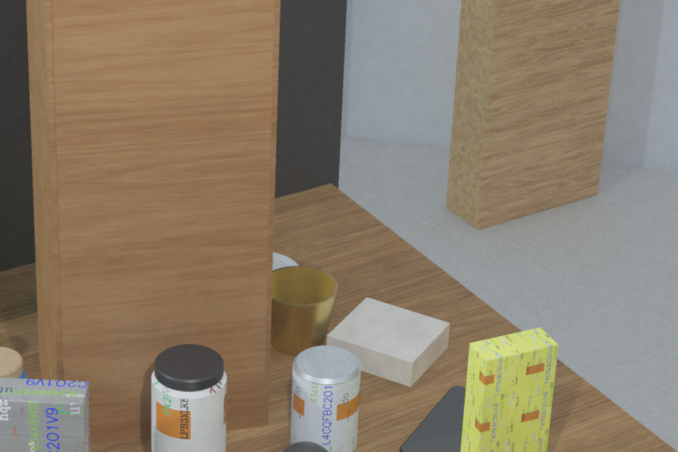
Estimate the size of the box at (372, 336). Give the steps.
Physical size ≈ 12.3 cm
Edge pixels: (337, 326), (437, 357)
Size in the image = sqrt((437 - 337)^2 + (357 - 326)^2) = 105 px
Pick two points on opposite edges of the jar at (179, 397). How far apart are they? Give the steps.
Physical size ≈ 7.8 cm
Edge pixels: (151, 397), (226, 397)
Size in the image = 226 - 151 = 75 px
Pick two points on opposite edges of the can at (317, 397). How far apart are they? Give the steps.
Physical size ≈ 7.2 cm
Edge pixels: (292, 397), (359, 399)
Size in the image = sqrt((359 - 292)^2 + (399 - 397)^2) = 67 px
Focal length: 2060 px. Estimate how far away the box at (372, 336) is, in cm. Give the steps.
Depth = focal length * physical size / size in the image = 2060 * 12.3 / 105 = 241.3 cm
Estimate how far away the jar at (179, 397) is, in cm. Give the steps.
Depth = focal length * physical size / size in the image = 2060 * 7.8 / 75 = 214.2 cm
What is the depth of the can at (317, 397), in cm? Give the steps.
Depth = focal length * physical size / size in the image = 2060 * 7.2 / 67 = 221.4 cm
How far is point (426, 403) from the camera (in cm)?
236.1
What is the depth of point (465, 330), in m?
2.501
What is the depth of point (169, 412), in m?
2.140
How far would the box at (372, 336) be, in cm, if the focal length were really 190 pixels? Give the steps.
Depth = focal length * physical size / size in the image = 190 * 12.3 / 105 = 22.3 cm
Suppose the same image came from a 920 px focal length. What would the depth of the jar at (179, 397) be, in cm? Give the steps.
Depth = focal length * physical size / size in the image = 920 * 7.8 / 75 = 95.7 cm
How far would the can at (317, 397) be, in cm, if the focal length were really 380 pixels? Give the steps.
Depth = focal length * physical size / size in the image = 380 * 7.2 / 67 = 40.8 cm
